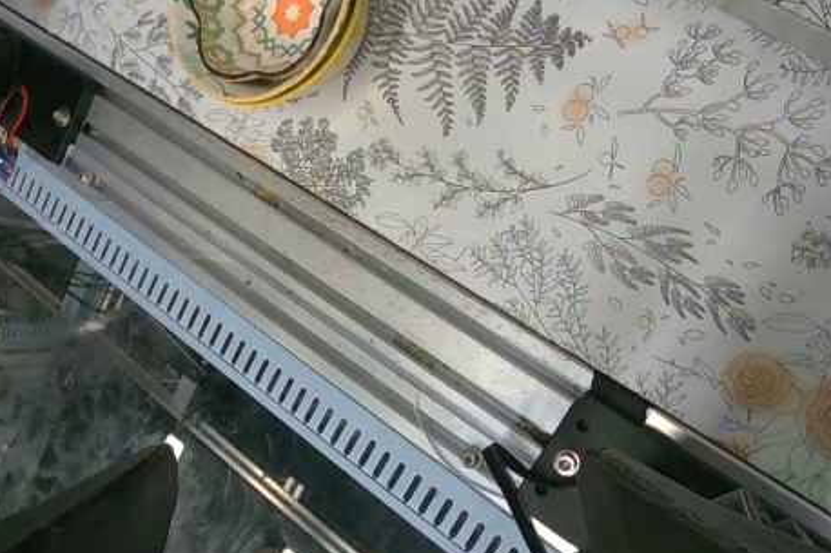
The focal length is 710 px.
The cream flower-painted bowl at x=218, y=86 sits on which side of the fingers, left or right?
Left.

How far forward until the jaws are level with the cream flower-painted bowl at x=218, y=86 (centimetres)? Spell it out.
Twenty-eight centimetres.

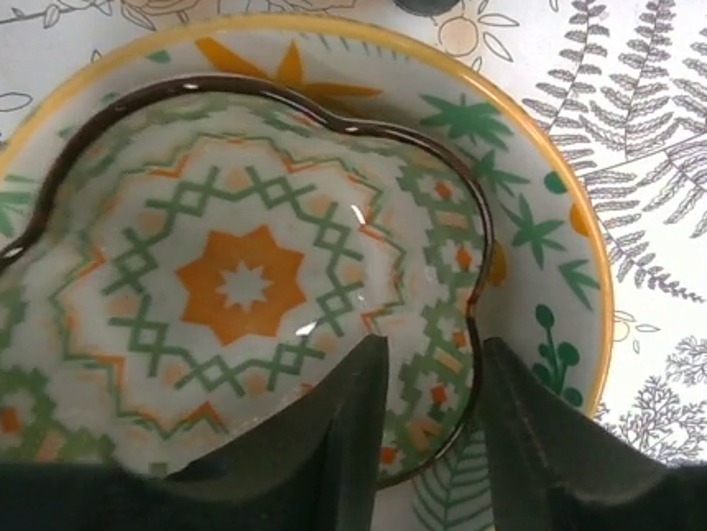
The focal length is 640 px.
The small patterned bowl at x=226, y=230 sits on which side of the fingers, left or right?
Left.

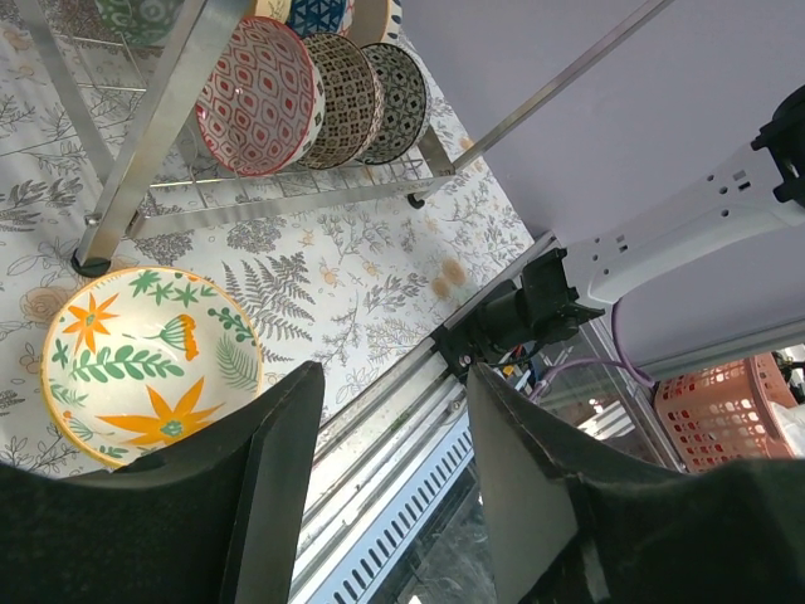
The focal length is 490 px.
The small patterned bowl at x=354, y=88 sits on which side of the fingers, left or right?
Left.

